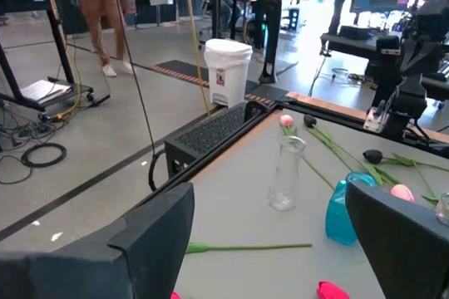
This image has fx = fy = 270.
<question>Along the viewing direction, how far away is the blue vase (mm)?</question>
<answer>450 millimetres</answer>
<question>does the tool need to go right to center on the blue vase
Write 1 for yes and 0 for no.</question>
<answer>1</answer>
